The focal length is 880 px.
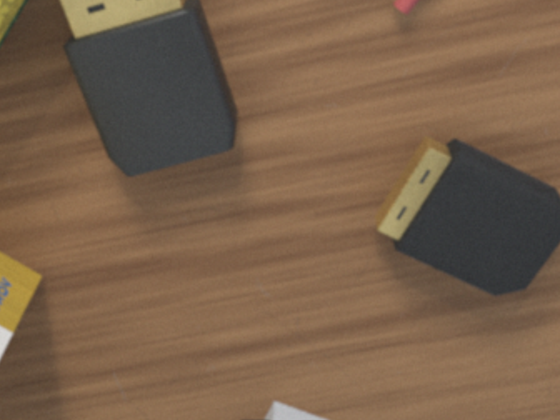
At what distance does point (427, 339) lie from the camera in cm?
25.3

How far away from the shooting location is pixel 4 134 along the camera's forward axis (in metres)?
0.227

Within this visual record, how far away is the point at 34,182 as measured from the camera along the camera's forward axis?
0.764ft

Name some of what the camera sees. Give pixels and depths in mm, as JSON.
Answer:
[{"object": "plug", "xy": [149, 70], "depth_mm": 204}]

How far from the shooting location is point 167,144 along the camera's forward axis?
213mm

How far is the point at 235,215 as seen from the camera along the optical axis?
9.29 inches

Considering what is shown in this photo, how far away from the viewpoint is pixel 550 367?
0.842 ft
